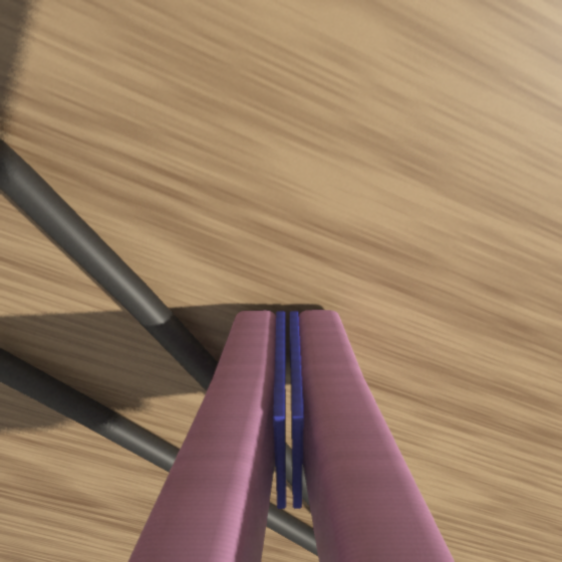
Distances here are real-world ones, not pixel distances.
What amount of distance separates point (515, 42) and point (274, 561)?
0.159 metres

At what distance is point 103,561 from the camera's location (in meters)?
0.146

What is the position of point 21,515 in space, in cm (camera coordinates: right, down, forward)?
(-8.4, 7.6, 13.1)

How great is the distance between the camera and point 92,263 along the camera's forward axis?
0.236ft

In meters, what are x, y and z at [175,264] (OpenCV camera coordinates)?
(-0.020, -0.003, 0.078)

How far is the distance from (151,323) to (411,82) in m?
0.061

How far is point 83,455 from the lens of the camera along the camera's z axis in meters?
0.112

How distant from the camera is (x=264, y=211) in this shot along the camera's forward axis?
0.072 meters

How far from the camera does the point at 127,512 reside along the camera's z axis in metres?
0.127

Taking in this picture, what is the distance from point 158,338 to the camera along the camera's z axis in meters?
0.081

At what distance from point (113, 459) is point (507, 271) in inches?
4.29

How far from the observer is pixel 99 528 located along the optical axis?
0.133 metres

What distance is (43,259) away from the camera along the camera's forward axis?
0.259 ft

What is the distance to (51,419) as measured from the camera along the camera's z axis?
0.344 feet

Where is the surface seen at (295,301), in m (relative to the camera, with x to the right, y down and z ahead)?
(0.003, 0.004, 0.082)
